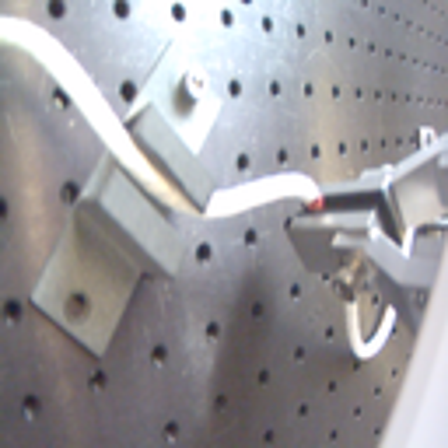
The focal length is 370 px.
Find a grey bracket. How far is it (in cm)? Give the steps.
Position in the image: (68, 288)
Edge pixels: (50, 313), (149, 205)
Apparent size = sqrt((149 - 50)**2 + (313 - 205)**2) = 147 px
Actual size ~ 4.3 cm
Distance = focal length * actual size / apparent size = 370 * 4.3 / 147 = 10.8 cm
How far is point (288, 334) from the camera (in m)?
0.173
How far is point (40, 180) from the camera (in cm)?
10.7
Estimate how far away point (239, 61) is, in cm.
15.5
